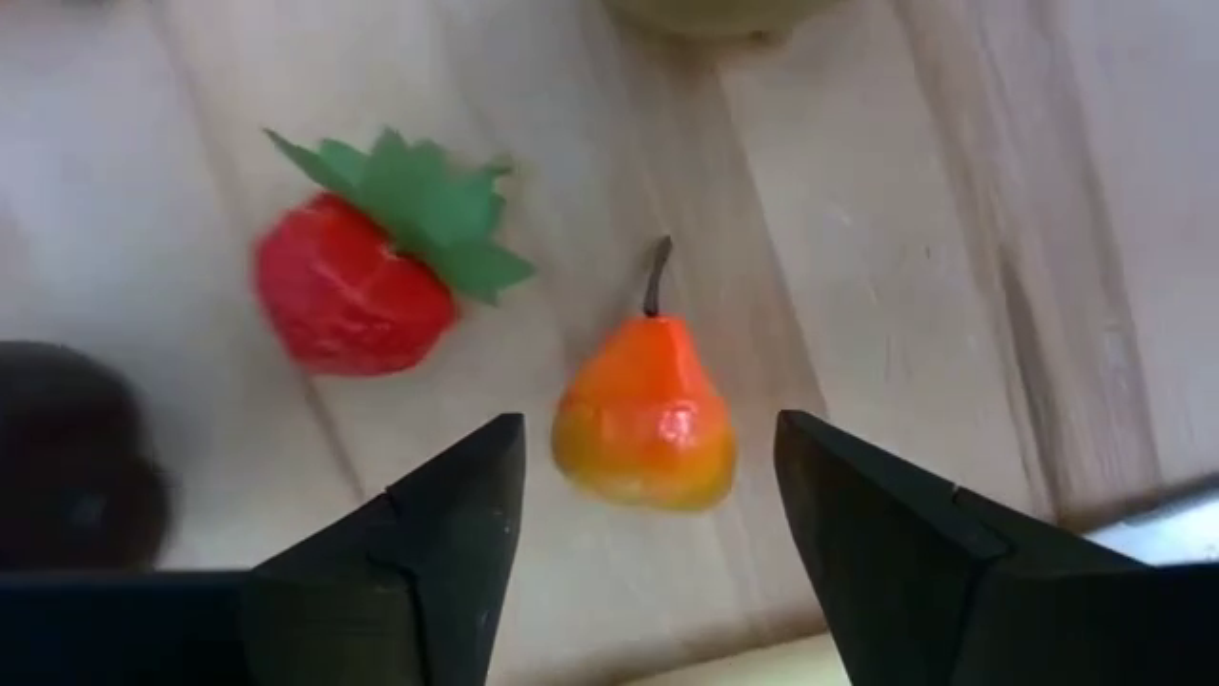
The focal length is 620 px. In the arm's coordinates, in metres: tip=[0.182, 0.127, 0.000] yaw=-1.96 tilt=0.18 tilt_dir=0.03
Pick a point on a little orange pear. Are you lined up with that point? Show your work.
Little orange pear: at (646, 423)
Where the gripper would land: (667, 445)
Offset right in the image ≈ -0.004 m
Offset up in the image ≈ 0.009 m
Image right, in the arm's axes = (cos(yaw), sin(yaw)) = (cos(-1.96), sin(-1.96)) = (-0.379, -0.925)
Image up, in the arm's axes = (-sin(yaw), cos(yaw)) = (0.925, -0.379)
Move = offset right × image right + offset up × image up = -0.004 × (-0.379, -0.925) + 0.009 × (0.925, -0.379) = (0.010, 0.000) m
Target = tip + move = (0.182, 0.127) + (0.010, 0.000) = (0.192, 0.127) m
Distance to move = √(0.010² + 0.000²) = 0.010 m
Lined up (within 0.02 m)? 0.010 < 0.02, so yes
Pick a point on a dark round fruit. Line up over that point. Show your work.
Dark round fruit: at (65, 477)
Where the gripper would land: (667, 445)
Offset right in the image ≈ -0.095 m
Offset up in the image ≈ -0.001 m
Image right, in the arm's axes = (cos(yaw), sin(yaw)) = (cos(-1.96), sin(-1.96)) = (-0.379, -0.925)
Image up, in the arm's axes = (-sin(yaw), cos(yaw)) = (0.925, -0.379)
Move = offset right × image right + offset up × image up = -0.095 × (-0.379, -0.925) + (-0.001) × (0.925, -0.379) = (0.035, 0.088) m
Target = tip + move = (0.182, 0.127) + (0.035, 0.088) = (0.217, 0.215) m
Distance to move = √(0.035² + 0.088²) = 0.095 m
Lined up to begin with (within 0.02 m)? 0.095 ≥ 0.02, so no
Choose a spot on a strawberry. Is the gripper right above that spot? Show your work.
Strawberry: at (362, 288)
Where the gripper would land: (667, 445)
Offset right in the image ≈ -0.046 m
Offset up in the image ≈ 0.029 m
Image right, in the arm's axes = (cos(yaw), sin(yaw)) = (cos(-1.96), sin(-1.96)) = (-0.379, -0.925)
Image up, in the arm's axes = (-sin(yaw), cos(yaw)) = (0.925, -0.379)
Move = offset right × image right + offset up × image up = -0.046 × (-0.379, -0.925) + 0.029 × (0.925, -0.379) = (0.044, 0.032) m
Target = tip + move = (0.182, 0.127) + (0.044, 0.032) = (0.226, 0.159) m
Distance to move = √(0.044² + 0.032²) = 0.054 m
Lined up (within 0.02 m)? 0.054 ≥ 0.02, so no
